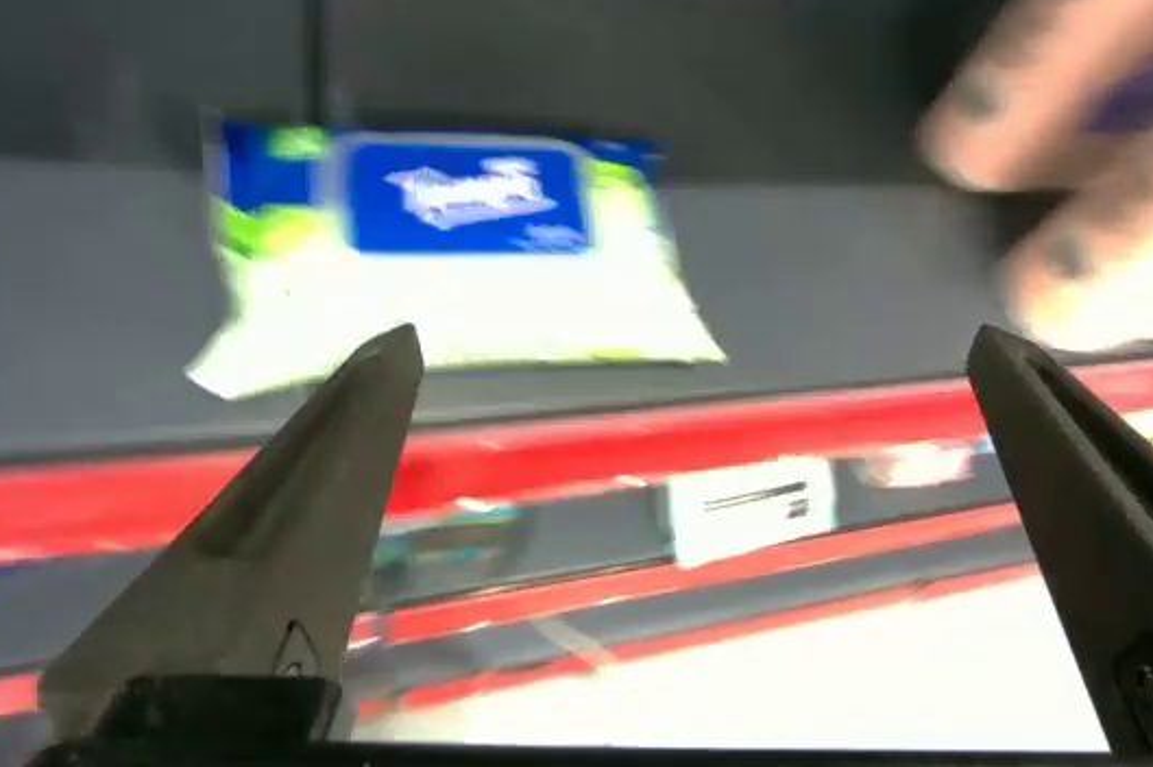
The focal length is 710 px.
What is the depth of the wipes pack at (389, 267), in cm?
28.9
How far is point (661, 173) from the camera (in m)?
0.403
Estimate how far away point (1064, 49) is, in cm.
38.6
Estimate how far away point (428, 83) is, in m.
0.383
